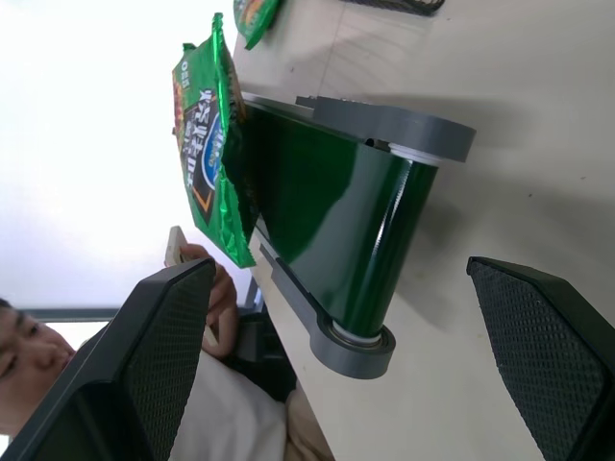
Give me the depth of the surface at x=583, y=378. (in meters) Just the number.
0.061

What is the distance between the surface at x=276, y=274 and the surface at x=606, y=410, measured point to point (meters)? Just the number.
0.174

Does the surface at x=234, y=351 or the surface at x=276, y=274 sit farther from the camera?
surface at x=234, y=351

